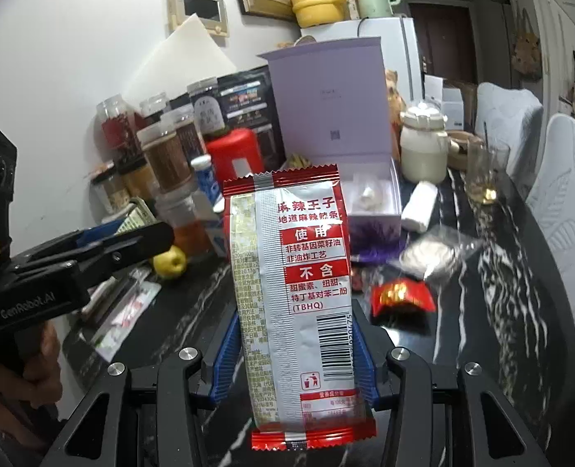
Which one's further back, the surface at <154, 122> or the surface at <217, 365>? The surface at <154, 122>.
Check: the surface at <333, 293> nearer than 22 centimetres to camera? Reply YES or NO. YES
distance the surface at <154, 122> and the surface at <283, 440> That's roughly 49.3 centimetres.
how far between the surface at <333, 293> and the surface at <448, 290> roughly 23.8 centimetres
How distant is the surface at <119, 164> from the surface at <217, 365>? Approximately 47.8 centimetres.
